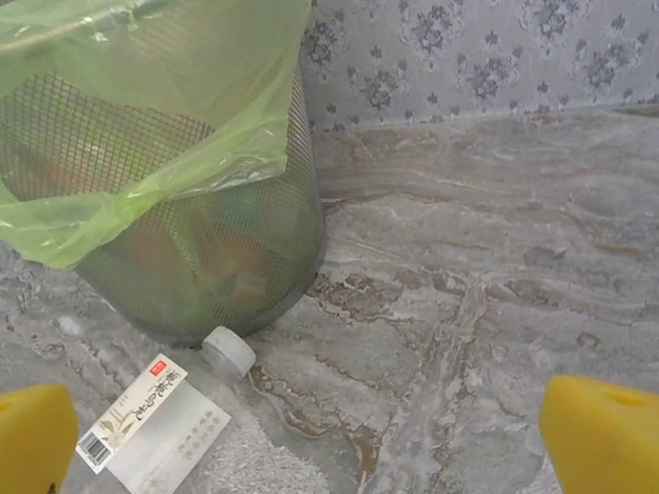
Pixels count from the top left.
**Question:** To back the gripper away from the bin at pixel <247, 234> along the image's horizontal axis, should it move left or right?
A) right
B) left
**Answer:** A

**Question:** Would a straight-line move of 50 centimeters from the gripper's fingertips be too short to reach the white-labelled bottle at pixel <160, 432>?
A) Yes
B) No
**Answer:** B

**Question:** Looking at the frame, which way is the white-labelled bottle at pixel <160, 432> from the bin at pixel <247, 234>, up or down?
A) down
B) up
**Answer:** A

